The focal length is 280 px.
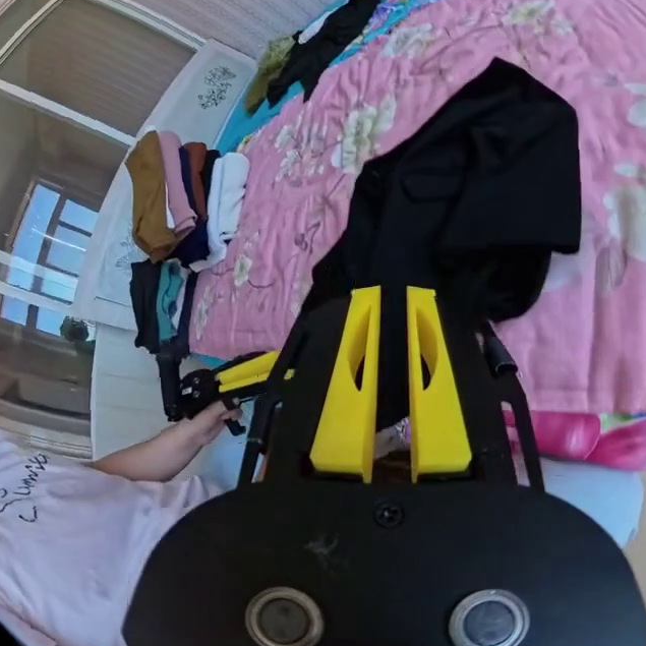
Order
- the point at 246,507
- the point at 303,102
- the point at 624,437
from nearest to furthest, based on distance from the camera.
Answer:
the point at 246,507
the point at 624,437
the point at 303,102

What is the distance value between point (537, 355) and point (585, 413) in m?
0.062

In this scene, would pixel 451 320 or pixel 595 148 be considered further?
pixel 595 148

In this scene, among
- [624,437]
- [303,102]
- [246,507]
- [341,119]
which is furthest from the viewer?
[303,102]

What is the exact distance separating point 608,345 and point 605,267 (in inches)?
2.32

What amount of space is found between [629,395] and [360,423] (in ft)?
0.679

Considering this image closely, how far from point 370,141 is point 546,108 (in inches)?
10.50

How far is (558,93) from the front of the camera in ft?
0.516

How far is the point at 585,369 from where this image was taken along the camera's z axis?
146 millimetres

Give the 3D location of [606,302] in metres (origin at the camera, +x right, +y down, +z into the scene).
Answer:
(0.198, -0.008, 0.134)

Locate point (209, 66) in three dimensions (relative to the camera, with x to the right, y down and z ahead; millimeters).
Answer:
(-797, -1477, 1233)

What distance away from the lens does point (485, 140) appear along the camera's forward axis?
0.201m

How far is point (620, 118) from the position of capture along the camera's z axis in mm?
111

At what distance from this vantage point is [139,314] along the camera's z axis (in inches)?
34.91

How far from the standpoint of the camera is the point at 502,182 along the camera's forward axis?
18.8 cm

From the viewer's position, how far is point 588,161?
0.141 m

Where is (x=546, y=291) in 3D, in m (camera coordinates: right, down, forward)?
(0.166, -0.020, 0.167)

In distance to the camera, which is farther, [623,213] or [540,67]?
[540,67]

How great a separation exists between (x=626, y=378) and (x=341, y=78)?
0.710m

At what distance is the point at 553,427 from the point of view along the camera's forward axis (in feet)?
0.541

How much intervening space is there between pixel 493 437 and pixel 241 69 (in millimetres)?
2125

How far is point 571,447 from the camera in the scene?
0.500ft

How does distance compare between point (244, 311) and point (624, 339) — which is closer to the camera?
point (624, 339)
